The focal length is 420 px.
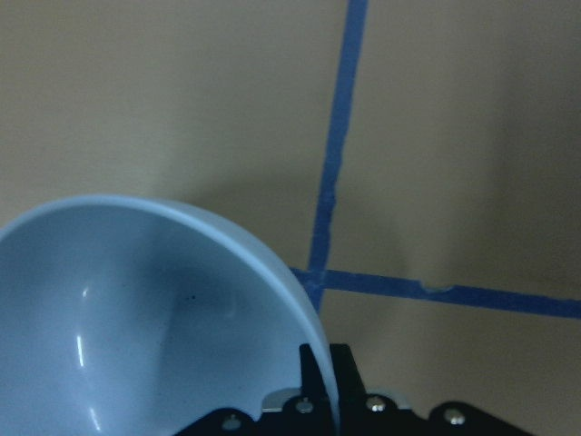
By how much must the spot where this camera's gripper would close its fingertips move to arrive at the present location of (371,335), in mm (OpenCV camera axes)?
(28, 2, 56)

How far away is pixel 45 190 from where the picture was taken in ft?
0.715

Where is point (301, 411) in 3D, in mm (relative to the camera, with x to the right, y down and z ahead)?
(2, 50, 111)

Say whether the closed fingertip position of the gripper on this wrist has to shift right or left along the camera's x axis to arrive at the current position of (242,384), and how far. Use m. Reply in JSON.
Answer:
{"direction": "left", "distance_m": 0.035}

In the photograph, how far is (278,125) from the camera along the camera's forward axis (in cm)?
21.2

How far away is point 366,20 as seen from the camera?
207 mm

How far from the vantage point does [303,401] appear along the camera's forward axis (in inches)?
4.54

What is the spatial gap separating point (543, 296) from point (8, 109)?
29.0 centimetres

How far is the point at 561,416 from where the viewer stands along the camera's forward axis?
0.218 m

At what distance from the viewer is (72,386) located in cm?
18.0

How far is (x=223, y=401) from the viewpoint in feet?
0.639

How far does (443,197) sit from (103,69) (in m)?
0.183

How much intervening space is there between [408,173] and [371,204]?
0.024 metres

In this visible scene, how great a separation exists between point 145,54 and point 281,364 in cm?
16.4

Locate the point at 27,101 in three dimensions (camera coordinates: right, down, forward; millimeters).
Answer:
(-136, -61, 215)

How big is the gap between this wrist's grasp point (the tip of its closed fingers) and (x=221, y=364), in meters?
0.059

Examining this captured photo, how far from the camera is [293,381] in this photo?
0.182 meters

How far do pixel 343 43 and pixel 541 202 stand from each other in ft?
0.415

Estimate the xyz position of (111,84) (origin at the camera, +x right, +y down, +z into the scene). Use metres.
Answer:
(-0.092, -0.068, 0.213)

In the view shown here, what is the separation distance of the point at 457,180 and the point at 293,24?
0.112 metres

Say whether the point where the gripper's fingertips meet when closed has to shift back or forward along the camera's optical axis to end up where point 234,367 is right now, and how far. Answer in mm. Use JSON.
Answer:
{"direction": "forward", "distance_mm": 36}
